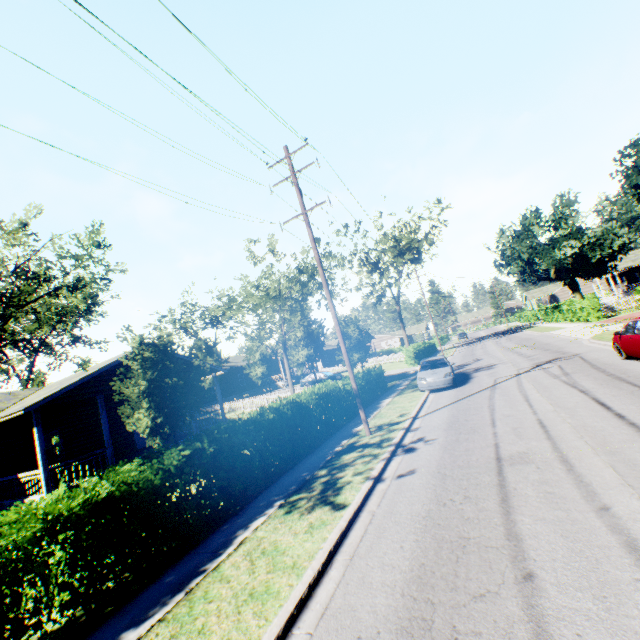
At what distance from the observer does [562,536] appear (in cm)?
418

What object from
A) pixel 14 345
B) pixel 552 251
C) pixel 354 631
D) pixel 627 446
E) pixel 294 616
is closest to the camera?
pixel 354 631

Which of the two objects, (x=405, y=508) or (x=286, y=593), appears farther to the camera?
(x=405, y=508)

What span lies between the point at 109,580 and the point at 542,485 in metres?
7.50

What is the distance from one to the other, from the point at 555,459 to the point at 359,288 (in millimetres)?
39891

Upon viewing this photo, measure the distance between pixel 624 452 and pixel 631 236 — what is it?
39230 mm

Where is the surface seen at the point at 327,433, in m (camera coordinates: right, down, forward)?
(0.31, 4.65, 13.11)

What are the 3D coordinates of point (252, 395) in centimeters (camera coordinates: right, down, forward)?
(-848, 949, 4022)

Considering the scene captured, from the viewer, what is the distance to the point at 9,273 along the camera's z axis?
280 inches

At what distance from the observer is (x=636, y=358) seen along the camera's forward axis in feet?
40.1

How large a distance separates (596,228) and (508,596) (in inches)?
1601

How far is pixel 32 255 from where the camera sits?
7547mm

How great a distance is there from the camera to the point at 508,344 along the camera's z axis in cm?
3103

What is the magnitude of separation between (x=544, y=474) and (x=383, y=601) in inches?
151

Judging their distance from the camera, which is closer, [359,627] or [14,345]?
[359,627]

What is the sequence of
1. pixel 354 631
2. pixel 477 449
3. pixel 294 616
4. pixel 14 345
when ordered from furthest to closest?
pixel 14 345 > pixel 477 449 > pixel 294 616 > pixel 354 631

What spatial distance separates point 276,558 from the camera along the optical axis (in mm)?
5375

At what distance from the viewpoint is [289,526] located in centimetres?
638

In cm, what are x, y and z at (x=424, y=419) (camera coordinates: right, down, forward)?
(395, 377, 1211)

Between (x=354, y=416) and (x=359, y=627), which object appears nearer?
(x=359, y=627)

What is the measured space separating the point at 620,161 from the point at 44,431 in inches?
3263

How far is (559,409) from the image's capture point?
353 inches

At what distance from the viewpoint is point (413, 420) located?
12.4 m
